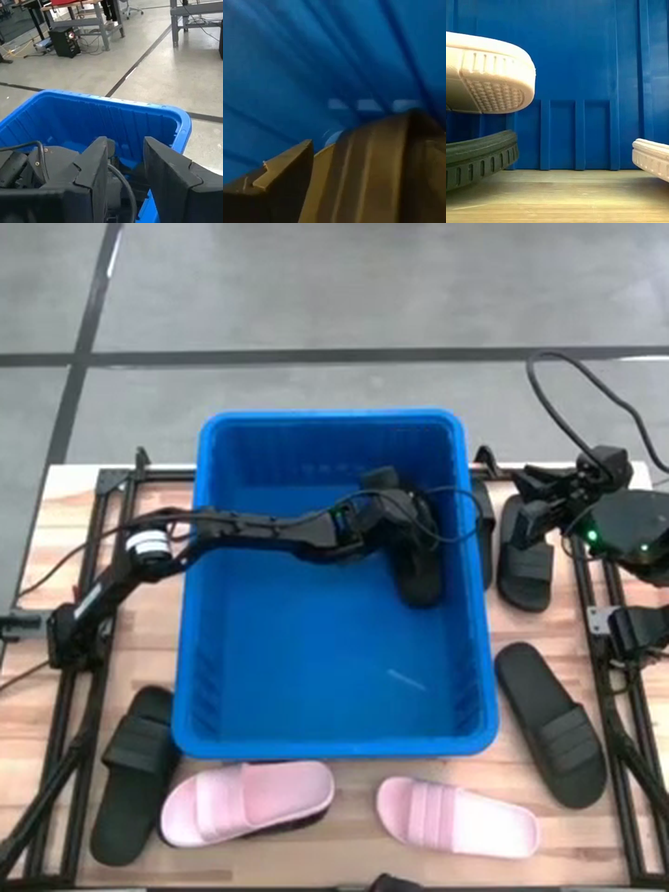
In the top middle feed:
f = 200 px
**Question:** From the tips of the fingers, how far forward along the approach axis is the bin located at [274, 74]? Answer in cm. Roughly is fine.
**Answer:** 5 centimeters along the approach axis.

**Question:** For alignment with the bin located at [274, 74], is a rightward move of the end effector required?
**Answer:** No

